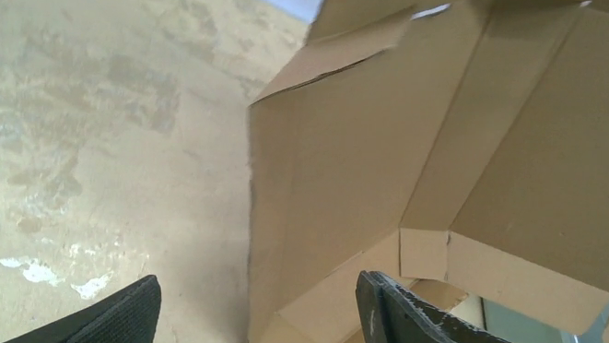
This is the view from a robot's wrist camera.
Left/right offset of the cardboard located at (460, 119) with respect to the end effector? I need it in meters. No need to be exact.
Close to 0.16m right.
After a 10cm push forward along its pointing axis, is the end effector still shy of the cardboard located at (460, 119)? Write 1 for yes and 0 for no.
1
